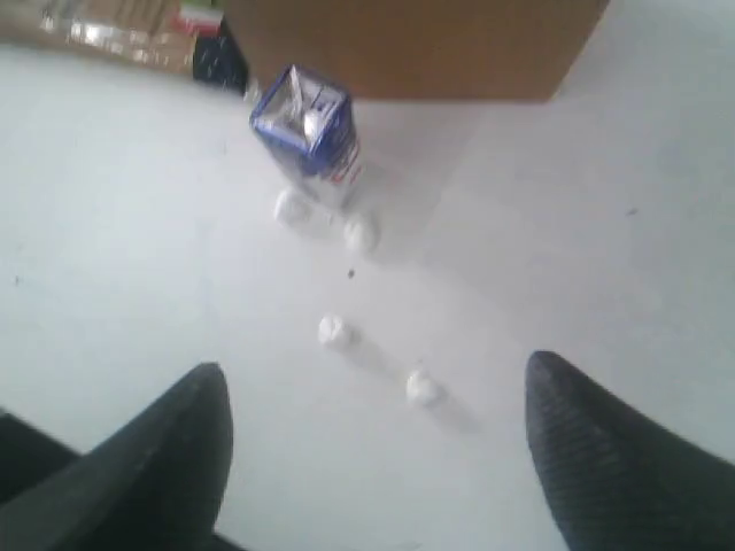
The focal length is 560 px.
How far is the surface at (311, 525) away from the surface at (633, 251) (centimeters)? 27.4
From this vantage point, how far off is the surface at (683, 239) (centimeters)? 38.6
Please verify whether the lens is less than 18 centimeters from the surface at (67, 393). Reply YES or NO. NO
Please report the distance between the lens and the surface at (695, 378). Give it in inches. 14.3
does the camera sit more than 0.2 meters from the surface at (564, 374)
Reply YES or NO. NO
